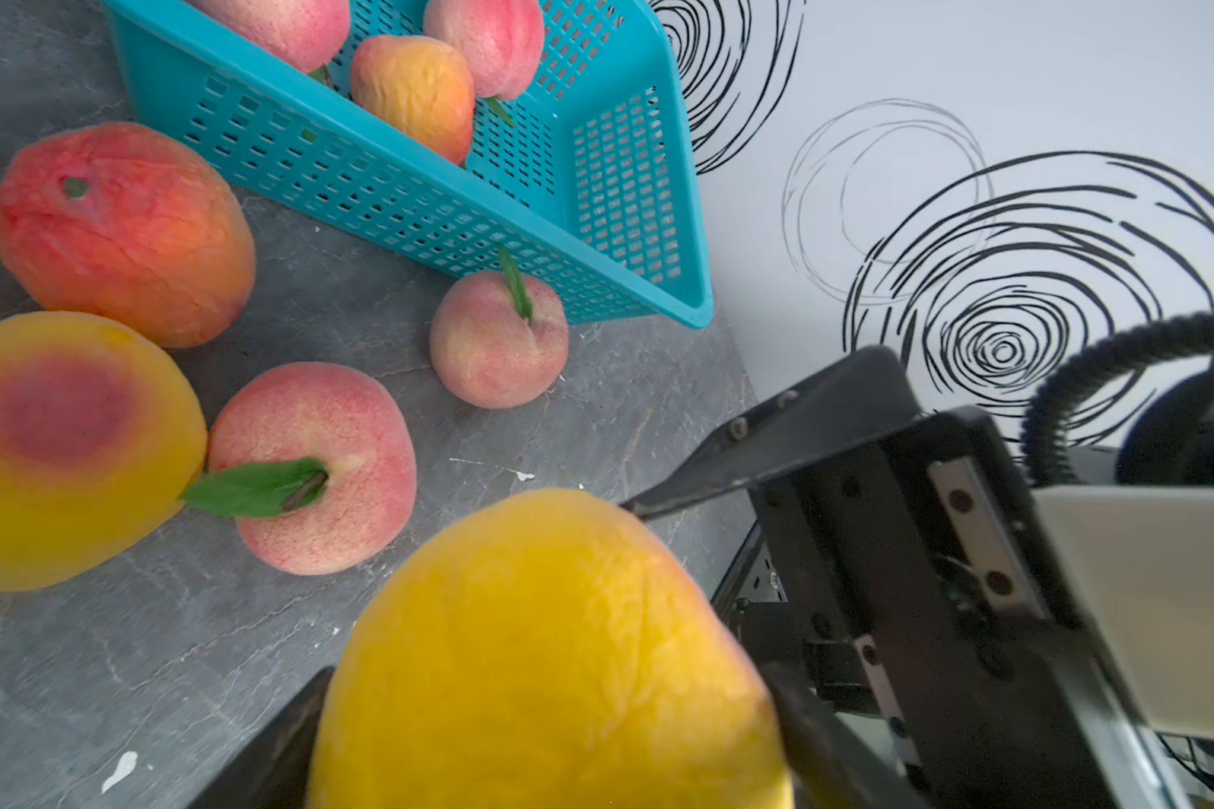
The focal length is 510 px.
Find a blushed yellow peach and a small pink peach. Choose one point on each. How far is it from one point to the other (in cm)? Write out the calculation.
Blushed yellow peach: at (11, 452), depth ≈ 12.6 cm
Small pink peach: at (498, 342), depth ≈ 26.1 cm
Gap in the image plane ≈ 11.5 cm
Depth gap = 26.1 − 12.6 = 13.5 cm
Total distance = √(gap in the image plane² + depth gap²) = √(11.5² + 13.5²) = 17.7 cm
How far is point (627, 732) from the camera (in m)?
0.065
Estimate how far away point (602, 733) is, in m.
0.065
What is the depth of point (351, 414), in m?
0.190
